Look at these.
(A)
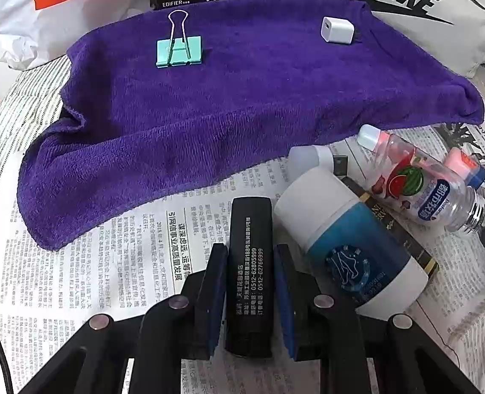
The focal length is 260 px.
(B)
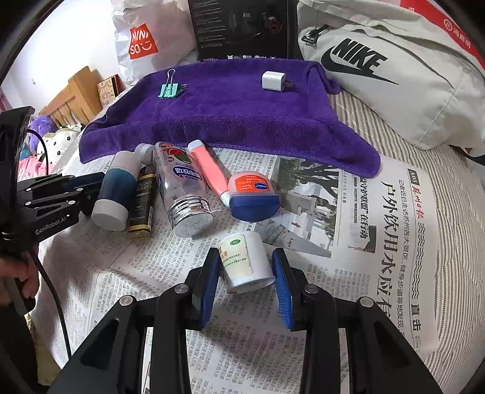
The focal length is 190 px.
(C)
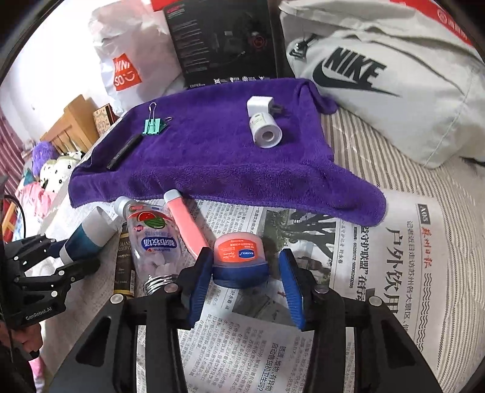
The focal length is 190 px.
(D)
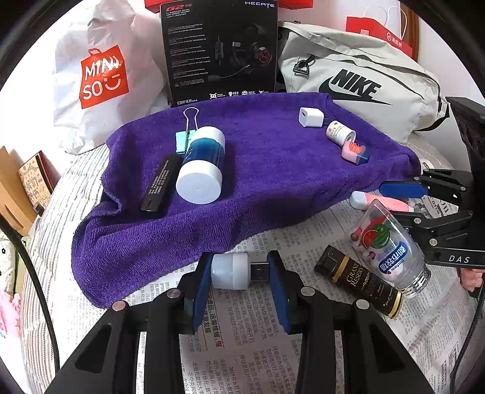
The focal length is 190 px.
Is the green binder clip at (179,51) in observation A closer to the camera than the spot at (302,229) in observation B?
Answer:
No
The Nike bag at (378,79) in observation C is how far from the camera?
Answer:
13.3 cm
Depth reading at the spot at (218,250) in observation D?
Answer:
12.2 cm
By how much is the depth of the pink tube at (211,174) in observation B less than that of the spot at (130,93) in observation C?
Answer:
14.9 cm
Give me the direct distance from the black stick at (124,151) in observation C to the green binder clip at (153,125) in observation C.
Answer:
6.1 cm
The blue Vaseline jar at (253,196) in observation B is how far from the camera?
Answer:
12.6 cm
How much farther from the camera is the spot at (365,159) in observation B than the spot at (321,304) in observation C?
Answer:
6.8 cm
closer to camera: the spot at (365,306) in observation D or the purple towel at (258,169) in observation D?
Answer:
The spot at (365,306) in observation D
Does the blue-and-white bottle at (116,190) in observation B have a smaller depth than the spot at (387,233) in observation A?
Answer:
No
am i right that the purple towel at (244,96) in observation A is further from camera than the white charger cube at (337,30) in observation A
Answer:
No
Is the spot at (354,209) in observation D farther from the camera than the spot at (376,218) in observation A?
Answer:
Yes
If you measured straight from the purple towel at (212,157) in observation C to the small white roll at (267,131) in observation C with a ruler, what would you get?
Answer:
6.3 cm
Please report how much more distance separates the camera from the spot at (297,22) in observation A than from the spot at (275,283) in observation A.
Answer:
14.8 cm
